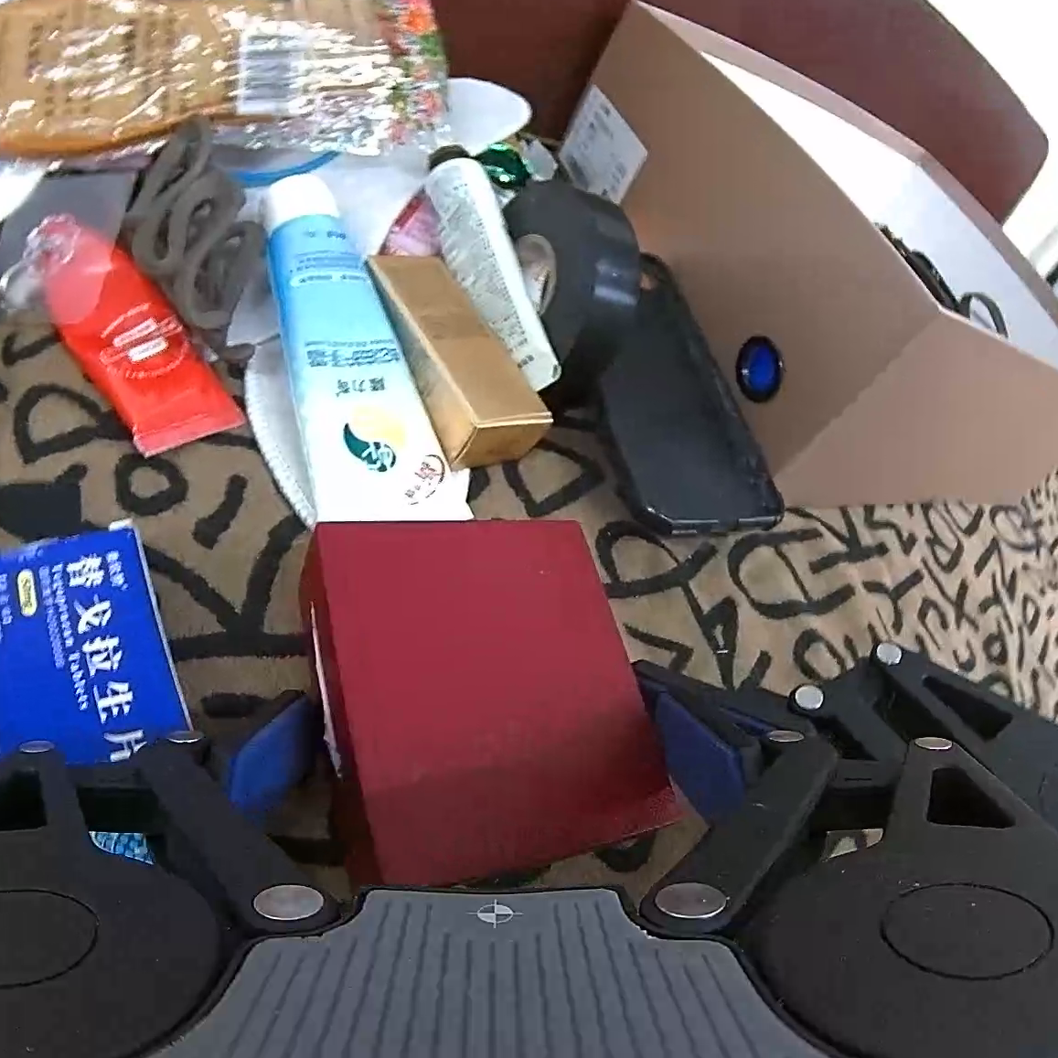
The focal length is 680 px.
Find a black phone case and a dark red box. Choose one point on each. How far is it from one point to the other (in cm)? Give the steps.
Black phone case: pixel (681, 412), depth ≈ 24.6 cm
Dark red box: pixel (481, 678), depth ≈ 12.6 cm
Offset in the image plane ≈ 10.4 cm
Depth offset = 24.6 − 12.6 = 12.0 cm
Distance = √(offset in the image plane² + depth offset²) = √(10.4² + 12.0²) = 15.9 cm
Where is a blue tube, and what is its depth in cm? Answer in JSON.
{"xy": [333, 340], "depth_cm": 19.9}
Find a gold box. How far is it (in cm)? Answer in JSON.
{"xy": [462, 358], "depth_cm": 21.1}
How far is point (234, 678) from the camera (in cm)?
15.7
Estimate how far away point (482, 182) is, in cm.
23.5
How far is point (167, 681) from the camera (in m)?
0.134
